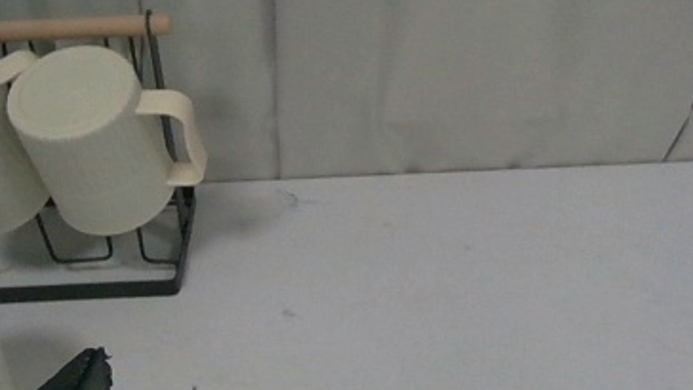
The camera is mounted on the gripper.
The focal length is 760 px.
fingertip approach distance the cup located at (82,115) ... 31.0 cm.
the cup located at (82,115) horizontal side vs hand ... Left.
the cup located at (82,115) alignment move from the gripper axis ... 14.6 cm to the left; 11.0 cm down.
